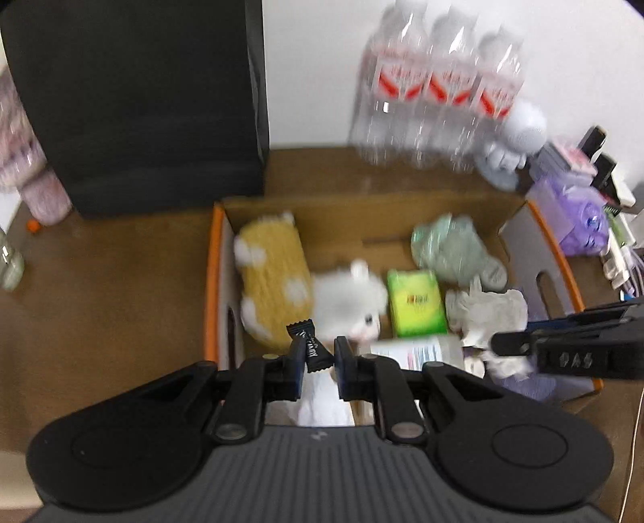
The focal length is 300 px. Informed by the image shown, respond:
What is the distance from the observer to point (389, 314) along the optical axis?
264 mm

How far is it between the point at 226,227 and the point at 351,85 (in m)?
0.24

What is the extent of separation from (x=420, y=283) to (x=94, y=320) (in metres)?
0.33

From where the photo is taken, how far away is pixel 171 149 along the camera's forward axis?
24.5cm

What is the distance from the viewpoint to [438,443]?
0.05 metres

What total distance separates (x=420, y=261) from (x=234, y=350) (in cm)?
18.6

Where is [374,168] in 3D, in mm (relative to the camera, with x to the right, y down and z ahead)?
(69, -132, 377)

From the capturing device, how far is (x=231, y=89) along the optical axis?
0.20 metres

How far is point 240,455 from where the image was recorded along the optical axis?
0.165 ft

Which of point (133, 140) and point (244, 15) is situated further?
point (133, 140)

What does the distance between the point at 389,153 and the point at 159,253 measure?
0.31 metres

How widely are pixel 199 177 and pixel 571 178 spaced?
520mm

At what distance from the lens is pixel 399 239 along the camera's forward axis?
1.025 ft

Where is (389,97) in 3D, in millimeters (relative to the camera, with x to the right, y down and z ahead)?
(73, -185, 281)

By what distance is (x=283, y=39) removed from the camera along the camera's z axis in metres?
0.26

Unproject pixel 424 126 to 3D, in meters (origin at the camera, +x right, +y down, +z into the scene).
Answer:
(0.126, -0.176, 0.324)

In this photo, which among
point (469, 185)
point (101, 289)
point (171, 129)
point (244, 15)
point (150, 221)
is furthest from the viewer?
point (469, 185)

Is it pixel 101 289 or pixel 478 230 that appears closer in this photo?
pixel 101 289

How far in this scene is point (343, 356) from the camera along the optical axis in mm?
109

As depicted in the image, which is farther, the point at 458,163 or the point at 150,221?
the point at 458,163

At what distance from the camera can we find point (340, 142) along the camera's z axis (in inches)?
15.55

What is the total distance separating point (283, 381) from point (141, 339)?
223mm

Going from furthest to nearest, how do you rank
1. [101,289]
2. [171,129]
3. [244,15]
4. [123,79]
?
[101,289] > [171,129] > [123,79] > [244,15]
